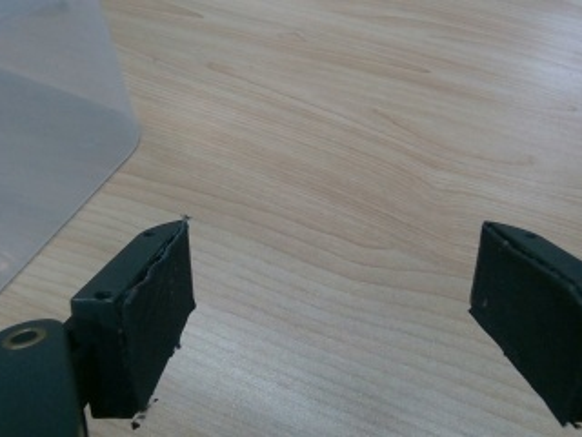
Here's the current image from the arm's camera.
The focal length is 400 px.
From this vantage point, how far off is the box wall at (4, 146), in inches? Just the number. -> 5.9
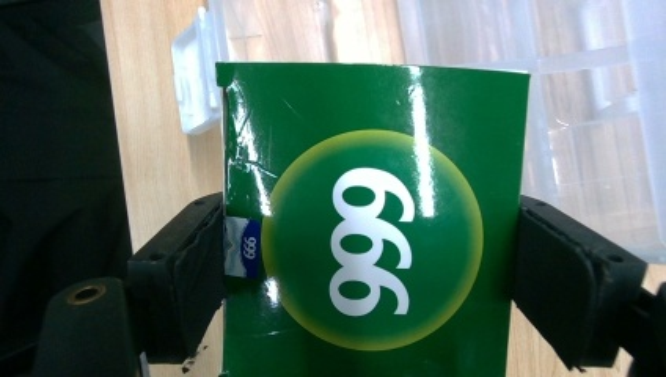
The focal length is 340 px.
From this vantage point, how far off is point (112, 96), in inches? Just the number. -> 12.4
